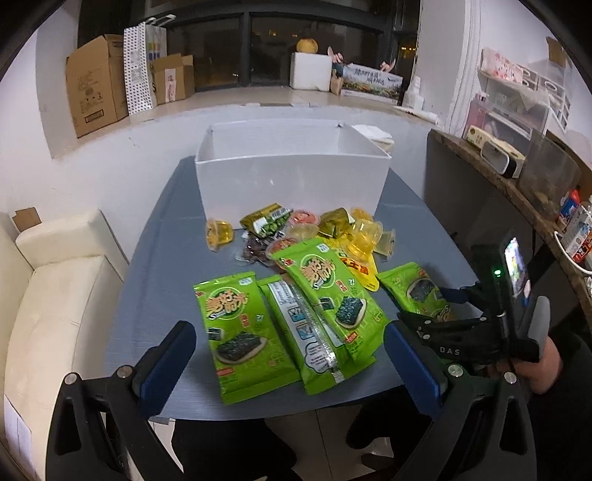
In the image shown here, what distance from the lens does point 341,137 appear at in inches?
17.64

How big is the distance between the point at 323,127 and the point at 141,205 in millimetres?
636

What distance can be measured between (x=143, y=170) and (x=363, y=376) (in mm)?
756

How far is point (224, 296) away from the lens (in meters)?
0.25

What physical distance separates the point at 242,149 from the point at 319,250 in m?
0.31

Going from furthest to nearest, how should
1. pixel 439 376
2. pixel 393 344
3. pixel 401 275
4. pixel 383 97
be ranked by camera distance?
pixel 383 97
pixel 401 275
pixel 393 344
pixel 439 376

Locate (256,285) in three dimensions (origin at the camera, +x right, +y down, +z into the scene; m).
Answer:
(-0.042, 0.034, 0.264)

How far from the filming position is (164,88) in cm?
60.6

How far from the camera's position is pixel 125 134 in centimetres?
46.2

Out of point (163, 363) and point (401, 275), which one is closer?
point (163, 363)

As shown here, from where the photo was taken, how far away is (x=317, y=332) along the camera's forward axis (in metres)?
0.22

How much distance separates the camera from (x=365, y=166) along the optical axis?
306 mm

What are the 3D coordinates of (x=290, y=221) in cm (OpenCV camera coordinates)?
(-0.2, -4.9, 32.1)

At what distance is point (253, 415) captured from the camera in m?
0.18

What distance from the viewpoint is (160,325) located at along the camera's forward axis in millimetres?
231

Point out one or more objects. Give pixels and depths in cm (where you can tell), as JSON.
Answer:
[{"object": "grey table", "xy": [163, 281], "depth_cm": 27.2}, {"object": "counter", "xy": [518, 192]}, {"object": "white open box", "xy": [292, 178], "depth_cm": 29.9}, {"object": "cream sofa", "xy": [48, 315]}]

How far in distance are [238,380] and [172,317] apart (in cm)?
11.5

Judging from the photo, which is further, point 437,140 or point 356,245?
point 437,140
